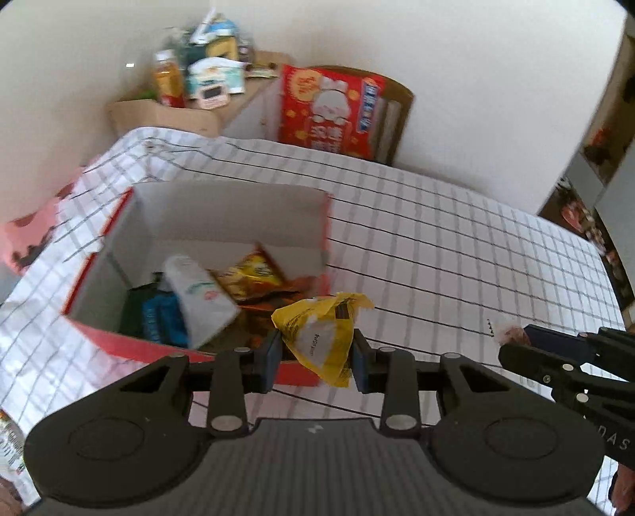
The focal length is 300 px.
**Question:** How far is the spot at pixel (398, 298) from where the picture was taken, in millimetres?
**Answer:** 391 millimetres

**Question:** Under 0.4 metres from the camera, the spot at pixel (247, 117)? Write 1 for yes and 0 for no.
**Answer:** 0

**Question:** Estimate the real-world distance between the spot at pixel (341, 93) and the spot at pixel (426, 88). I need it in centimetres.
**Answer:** 33.3 centimetres

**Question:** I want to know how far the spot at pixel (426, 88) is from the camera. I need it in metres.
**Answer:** 0.906 metres

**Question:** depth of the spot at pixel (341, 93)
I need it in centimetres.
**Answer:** 88.3 centimetres

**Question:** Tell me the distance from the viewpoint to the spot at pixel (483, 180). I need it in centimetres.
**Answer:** 113.2 centimetres

